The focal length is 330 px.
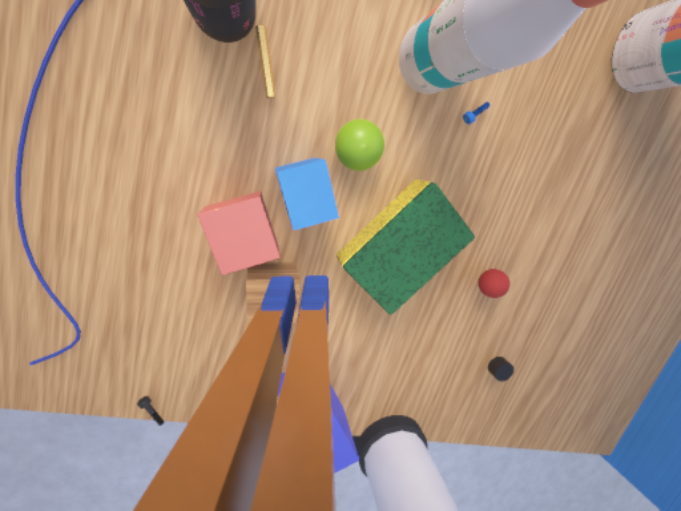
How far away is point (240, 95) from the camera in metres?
0.28

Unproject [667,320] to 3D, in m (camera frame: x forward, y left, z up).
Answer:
(0.475, -0.465, -0.092)

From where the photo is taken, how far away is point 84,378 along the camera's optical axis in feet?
1.05

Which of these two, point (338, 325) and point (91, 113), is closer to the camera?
point (91, 113)

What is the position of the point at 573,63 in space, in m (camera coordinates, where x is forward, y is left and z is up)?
(0.331, -0.231, 0.191)

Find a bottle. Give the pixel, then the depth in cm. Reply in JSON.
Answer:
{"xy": [482, 39], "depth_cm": 19.3}

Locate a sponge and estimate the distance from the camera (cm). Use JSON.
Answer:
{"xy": [406, 245], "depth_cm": 30.8}

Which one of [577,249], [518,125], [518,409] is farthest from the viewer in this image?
[518,409]

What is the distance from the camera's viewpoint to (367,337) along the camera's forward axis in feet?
1.23

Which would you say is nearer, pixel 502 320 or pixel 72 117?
pixel 72 117

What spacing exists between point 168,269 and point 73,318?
0.09 meters

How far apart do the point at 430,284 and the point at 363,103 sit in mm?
200

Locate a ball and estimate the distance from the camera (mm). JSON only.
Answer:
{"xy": [359, 144], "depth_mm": 269}

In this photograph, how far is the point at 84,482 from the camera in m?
1.25

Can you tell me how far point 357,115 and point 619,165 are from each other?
12.28 inches

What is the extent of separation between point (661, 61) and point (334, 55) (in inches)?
11.45

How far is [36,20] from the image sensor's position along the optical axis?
0.24 metres

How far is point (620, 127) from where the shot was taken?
0.36 m

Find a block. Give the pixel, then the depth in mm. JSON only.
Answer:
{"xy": [307, 192], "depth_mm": 257}

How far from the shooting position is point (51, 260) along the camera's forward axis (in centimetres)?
28.5

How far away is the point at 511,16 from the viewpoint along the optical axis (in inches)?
6.88
